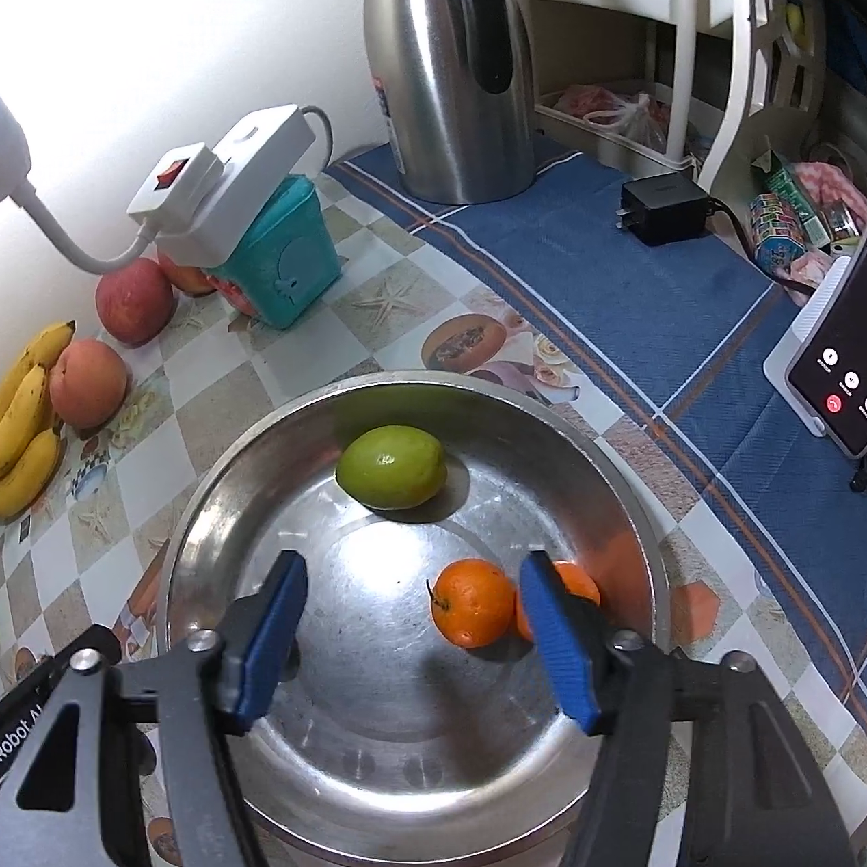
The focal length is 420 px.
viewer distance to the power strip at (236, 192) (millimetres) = 178
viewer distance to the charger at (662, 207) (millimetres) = 221
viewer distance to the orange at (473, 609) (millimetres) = 153
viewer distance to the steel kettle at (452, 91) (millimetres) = 221
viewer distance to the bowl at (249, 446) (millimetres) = 204
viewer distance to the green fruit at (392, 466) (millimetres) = 184
